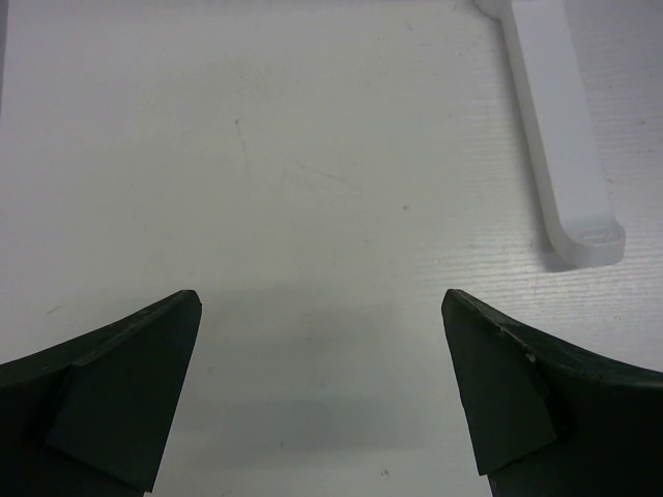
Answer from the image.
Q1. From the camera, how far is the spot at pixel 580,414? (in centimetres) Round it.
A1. 7 cm

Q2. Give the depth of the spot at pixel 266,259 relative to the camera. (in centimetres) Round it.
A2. 25 cm

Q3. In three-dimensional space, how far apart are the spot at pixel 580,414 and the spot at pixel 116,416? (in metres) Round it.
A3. 0.10 m

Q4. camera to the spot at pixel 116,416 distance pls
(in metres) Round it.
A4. 0.10 m

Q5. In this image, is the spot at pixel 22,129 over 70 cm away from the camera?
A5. no

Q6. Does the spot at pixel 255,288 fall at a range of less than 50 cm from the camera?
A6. yes

